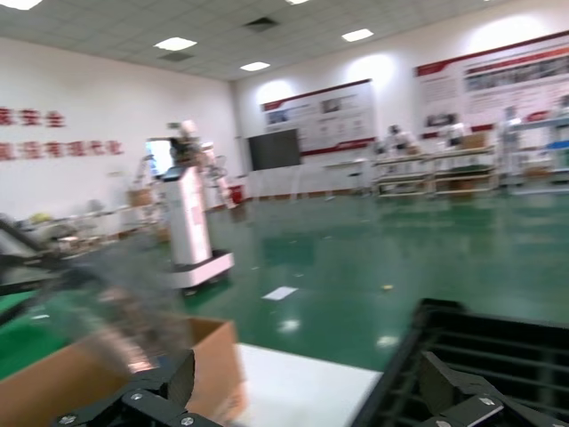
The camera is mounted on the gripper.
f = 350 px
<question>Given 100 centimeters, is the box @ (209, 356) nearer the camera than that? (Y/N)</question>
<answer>Y</answer>
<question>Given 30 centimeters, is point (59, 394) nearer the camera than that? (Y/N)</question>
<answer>N</answer>
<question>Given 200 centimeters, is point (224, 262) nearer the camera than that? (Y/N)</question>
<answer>N</answer>
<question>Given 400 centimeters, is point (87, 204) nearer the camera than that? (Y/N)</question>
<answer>N</answer>
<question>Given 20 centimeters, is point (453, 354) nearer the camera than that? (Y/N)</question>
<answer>N</answer>
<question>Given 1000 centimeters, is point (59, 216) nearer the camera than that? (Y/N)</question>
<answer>Y</answer>
